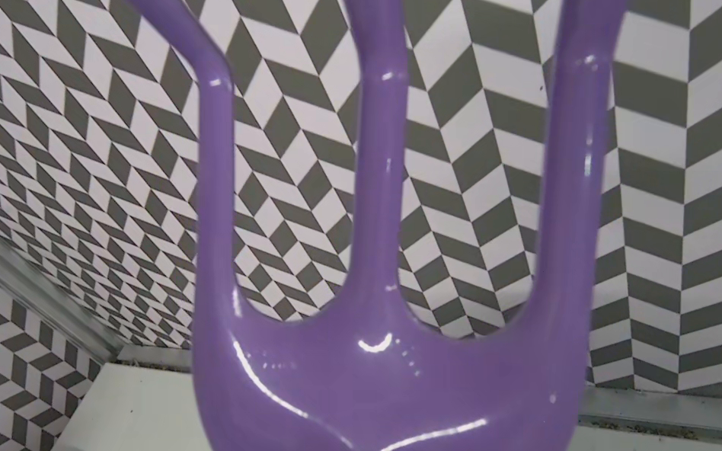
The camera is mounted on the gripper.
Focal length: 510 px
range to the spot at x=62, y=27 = 27.0 centimetres
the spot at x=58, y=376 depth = 58.0 centimetres
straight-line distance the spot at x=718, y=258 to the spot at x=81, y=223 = 44.2 centimetres
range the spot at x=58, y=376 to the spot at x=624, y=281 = 60.8 centimetres
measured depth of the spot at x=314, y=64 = 24.1 centimetres
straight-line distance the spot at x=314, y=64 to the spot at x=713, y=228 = 19.1 centimetres
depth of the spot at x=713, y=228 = 24.7 centimetres
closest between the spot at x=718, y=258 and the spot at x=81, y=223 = The spot at x=718, y=258
